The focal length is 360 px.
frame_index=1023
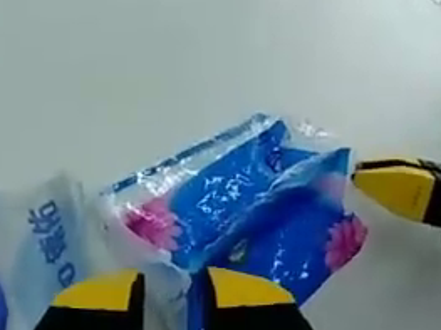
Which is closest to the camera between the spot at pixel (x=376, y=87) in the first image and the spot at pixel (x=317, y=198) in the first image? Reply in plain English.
The spot at pixel (x=317, y=198) in the first image is closer to the camera.
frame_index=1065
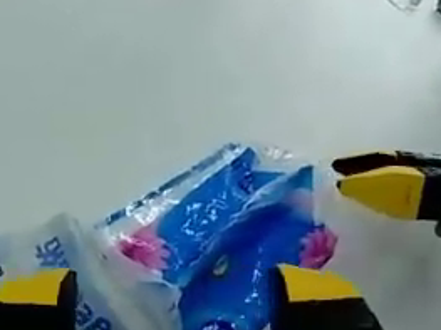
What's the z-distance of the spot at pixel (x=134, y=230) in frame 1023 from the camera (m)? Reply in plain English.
I'd say 0.166 m.
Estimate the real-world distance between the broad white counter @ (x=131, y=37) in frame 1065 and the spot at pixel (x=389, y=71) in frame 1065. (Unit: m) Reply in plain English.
My estimate is 0.373 m.
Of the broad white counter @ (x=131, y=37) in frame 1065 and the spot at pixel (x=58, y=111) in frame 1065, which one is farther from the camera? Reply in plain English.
The more distant is the broad white counter @ (x=131, y=37) in frame 1065.
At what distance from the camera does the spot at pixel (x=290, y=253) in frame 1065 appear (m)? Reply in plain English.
Approximately 0.221 m.
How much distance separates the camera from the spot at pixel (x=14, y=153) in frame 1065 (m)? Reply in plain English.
Estimated at 0.200 m.
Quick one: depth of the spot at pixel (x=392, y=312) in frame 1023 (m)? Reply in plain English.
The depth is 0.204 m.
